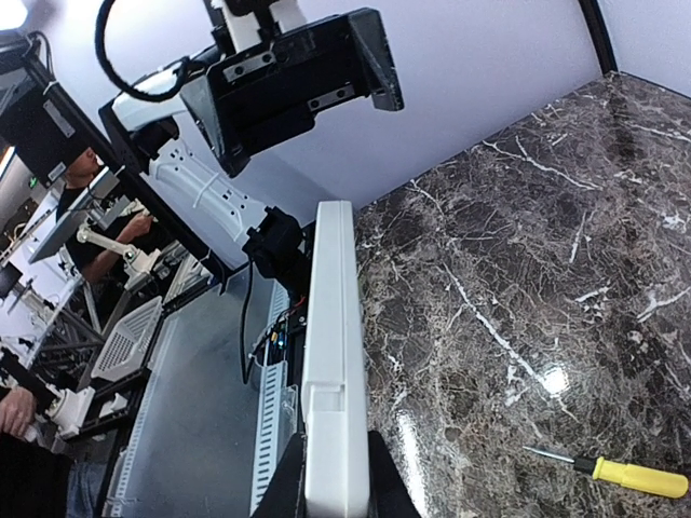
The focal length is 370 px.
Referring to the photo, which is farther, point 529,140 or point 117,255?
point 117,255

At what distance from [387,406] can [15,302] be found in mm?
3555

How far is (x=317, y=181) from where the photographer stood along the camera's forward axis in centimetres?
74.4

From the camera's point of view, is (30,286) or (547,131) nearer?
(547,131)

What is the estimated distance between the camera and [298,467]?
7.4 centimetres

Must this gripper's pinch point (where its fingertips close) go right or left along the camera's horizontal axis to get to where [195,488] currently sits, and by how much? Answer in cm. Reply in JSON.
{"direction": "left", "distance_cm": 20.1}

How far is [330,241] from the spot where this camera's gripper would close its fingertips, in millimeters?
72

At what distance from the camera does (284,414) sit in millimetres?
456

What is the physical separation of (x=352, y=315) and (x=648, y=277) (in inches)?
14.34

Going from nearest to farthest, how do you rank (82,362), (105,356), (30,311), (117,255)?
(105,356)
(117,255)
(30,311)
(82,362)

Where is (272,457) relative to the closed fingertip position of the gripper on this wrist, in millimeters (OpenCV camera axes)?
(-79, 195, 321)

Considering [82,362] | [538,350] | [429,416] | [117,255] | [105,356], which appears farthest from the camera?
[82,362]

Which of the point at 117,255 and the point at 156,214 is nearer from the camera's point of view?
the point at 156,214

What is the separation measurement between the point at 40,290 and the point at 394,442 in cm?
388.9

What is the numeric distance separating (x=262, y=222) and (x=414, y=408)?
0.335 m

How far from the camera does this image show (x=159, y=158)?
491 mm

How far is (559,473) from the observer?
23.1 cm

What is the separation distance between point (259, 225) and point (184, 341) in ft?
1.340

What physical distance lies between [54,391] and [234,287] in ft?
2.044

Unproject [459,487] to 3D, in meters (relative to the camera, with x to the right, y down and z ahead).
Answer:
(0.110, 0.202, 0.274)

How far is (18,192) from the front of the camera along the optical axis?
4.042 meters

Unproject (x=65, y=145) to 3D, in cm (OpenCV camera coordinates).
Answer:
(-66.1, -28.1, 71.1)

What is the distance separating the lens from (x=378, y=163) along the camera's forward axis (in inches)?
28.56

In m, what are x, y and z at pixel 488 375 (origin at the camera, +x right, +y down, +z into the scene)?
(0.154, 0.116, 0.339)

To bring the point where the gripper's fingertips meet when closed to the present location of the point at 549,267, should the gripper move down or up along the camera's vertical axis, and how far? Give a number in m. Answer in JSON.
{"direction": "up", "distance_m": 0.044}

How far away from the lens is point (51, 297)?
294.9 cm

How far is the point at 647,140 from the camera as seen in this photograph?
0.388m
